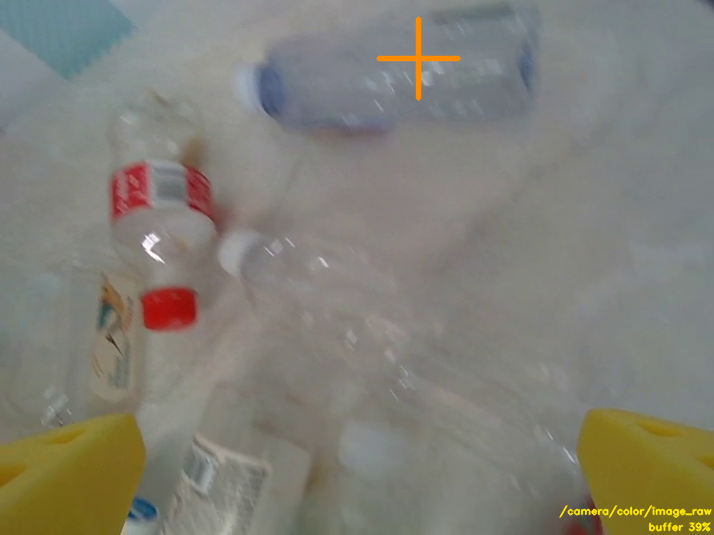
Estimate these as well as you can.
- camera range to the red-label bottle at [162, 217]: 25.4 cm.
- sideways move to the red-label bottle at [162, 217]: 11.2 cm left.
